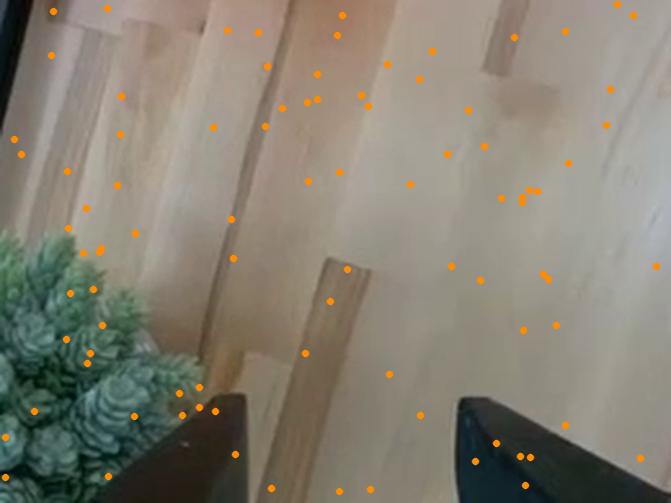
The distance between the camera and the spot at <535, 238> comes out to 0.363 m.
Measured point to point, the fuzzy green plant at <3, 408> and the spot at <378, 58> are 0.217 m apart.
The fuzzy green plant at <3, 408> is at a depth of 0.287 m.
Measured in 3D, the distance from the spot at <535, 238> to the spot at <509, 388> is 0.065 m.
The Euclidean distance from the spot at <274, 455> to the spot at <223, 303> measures 0.075 m.
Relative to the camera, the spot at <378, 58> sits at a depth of 0.380 m.
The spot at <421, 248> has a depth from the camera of 0.374 m.
